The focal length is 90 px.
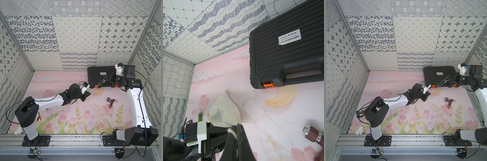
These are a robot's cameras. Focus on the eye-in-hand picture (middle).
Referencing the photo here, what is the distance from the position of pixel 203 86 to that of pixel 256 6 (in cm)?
60.4

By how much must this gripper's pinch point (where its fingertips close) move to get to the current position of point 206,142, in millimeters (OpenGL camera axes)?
(-98, -114, -152)

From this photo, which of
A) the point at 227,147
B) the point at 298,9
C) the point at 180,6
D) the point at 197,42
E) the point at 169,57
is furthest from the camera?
the point at 169,57

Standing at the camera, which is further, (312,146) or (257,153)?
(257,153)

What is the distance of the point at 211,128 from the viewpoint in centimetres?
27.1

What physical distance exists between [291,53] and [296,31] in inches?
3.02

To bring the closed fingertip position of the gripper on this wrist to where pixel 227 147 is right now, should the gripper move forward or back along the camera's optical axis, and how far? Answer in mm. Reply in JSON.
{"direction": "back", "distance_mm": 31}

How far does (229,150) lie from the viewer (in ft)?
0.20

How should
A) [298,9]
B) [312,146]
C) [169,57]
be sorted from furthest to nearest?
1. [169,57]
2. [298,9]
3. [312,146]

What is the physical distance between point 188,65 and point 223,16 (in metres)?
0.67

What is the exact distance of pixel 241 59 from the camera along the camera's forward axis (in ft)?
1.80

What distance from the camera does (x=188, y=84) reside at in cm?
85.8

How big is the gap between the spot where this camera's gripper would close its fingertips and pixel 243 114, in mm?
376

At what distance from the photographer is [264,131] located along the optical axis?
1.258ft

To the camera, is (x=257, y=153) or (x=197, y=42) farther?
(x=197, y=42)

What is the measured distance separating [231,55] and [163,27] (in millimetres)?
422

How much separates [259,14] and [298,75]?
0.991 feet

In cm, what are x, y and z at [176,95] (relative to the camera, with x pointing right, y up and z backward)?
(-60.1, -12.3, -75.4)

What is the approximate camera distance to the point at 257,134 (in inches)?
15.62

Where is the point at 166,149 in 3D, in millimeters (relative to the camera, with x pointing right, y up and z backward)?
(-183, -154, -202)

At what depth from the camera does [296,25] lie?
33.7cm

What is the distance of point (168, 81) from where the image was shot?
2.352 ft

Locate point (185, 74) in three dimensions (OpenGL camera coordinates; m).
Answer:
(-0.575, 0.055, -0.842)

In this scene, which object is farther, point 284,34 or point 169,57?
point 169,57

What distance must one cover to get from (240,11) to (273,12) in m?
0.15

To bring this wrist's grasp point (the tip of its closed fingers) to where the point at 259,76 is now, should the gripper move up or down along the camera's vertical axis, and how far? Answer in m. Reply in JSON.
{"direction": "up", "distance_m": 0.065}

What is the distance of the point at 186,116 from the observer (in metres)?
0.73
